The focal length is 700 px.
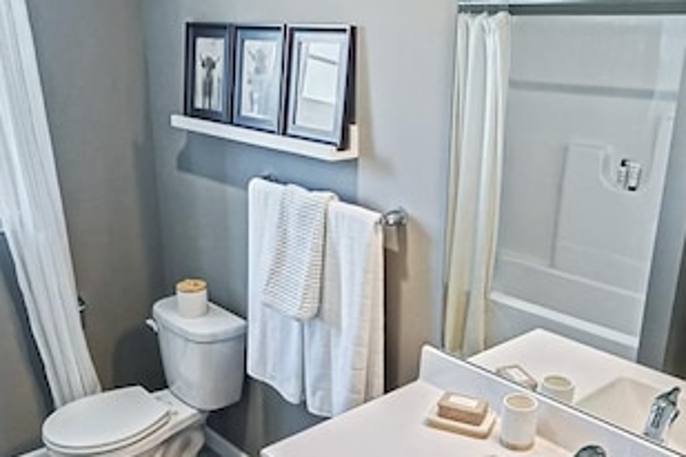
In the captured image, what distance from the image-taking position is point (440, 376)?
179 centimetres

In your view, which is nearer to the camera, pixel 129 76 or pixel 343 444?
pixel 343 444

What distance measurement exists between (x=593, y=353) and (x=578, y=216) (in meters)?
0.31

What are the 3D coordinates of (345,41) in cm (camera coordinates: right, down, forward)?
(1, -50, 192)

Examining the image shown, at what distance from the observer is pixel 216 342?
2.50 meters

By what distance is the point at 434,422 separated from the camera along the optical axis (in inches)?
62.3

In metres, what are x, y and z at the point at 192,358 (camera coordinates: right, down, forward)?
(-0.54, 0.47, 2.52)

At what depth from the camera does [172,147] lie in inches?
110

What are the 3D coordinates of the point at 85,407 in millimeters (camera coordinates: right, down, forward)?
(-926, 648, 2510)

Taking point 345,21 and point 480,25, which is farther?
point 345,21

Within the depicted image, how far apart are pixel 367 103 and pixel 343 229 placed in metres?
0.35

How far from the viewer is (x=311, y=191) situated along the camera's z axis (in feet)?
6.89

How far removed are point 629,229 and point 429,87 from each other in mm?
614

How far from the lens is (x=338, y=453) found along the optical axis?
148cm

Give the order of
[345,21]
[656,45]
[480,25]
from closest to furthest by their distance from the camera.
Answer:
[656,45] → [480,25] → [345,21]

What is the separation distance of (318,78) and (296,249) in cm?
50

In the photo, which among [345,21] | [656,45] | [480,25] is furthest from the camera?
[345,21]

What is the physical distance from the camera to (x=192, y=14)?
2.50 metres

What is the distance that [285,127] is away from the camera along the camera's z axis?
7.03 ft

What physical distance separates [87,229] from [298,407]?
1103 mm

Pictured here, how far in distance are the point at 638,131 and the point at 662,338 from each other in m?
0.42

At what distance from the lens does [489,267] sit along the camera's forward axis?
170cm

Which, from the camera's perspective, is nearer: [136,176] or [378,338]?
[378,338]
